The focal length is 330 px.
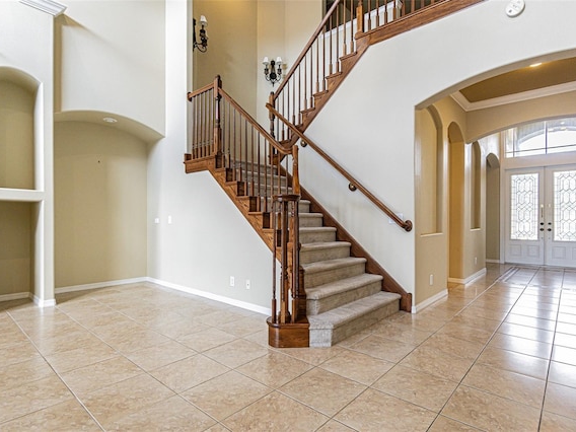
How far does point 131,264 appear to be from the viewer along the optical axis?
5765mm

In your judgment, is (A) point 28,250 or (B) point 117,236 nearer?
(A) point 28,250

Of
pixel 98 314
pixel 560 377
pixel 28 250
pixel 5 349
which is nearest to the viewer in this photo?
pixel 560 377

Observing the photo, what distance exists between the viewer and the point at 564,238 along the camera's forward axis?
23.9 ft

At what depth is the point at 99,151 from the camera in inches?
214

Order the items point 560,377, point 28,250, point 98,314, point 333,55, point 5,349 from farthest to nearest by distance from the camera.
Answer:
point 333,55 → point 28,250 → point 98,314 → point 5,349 → point 560,377

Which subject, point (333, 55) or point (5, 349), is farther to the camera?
point (333, 55)

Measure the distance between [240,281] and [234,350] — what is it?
135 centimetres

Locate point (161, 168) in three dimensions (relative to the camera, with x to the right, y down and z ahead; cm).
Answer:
(-211, -79, 559)

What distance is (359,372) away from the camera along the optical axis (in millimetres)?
2385

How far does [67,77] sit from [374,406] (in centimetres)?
524

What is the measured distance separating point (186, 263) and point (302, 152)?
2.41 m

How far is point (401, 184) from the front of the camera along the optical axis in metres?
3.83

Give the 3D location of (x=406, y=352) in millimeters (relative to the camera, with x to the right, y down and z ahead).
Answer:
(995, 1146, 2733)

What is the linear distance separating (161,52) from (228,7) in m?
1.80

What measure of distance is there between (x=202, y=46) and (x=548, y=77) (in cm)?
532

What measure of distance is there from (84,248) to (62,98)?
223 cm

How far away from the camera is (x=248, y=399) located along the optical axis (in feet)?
6.76

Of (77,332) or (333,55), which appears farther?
(333,55)

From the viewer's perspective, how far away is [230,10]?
20.7 feet

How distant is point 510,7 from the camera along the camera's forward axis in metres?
3.02

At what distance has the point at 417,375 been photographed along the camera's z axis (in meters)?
2.33

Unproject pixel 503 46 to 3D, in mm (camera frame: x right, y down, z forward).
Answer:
(2064, -1624, 3082)
